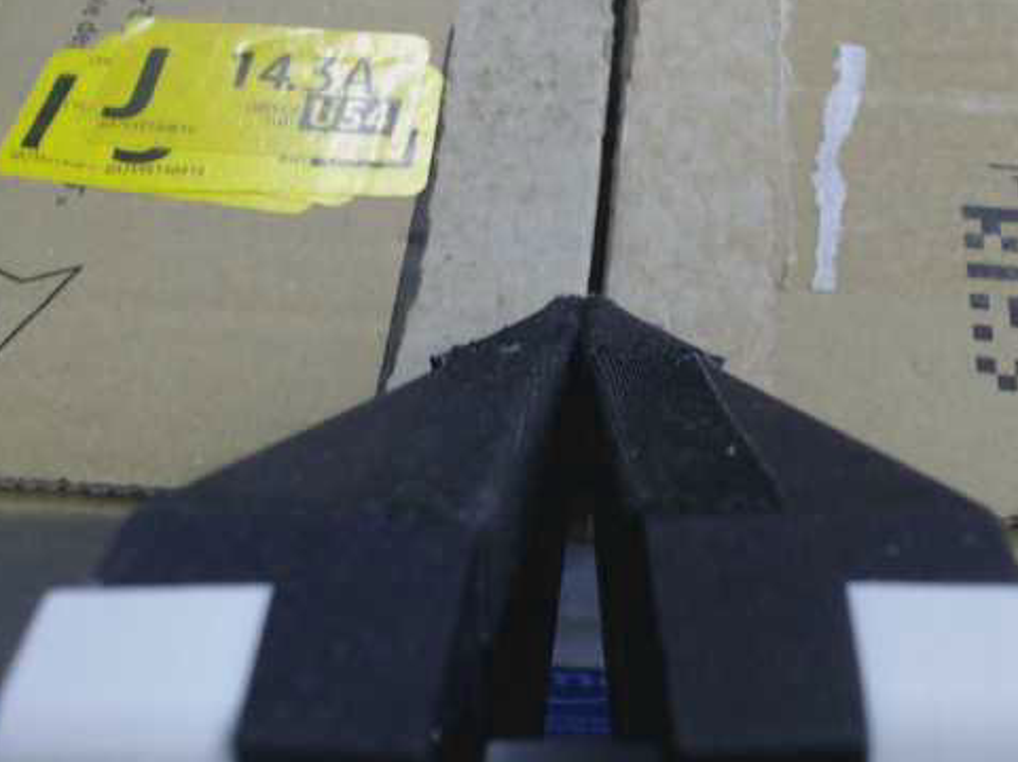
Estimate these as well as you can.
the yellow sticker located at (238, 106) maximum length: 6.1 centimetres.
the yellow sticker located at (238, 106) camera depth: 19.8 centimetres.
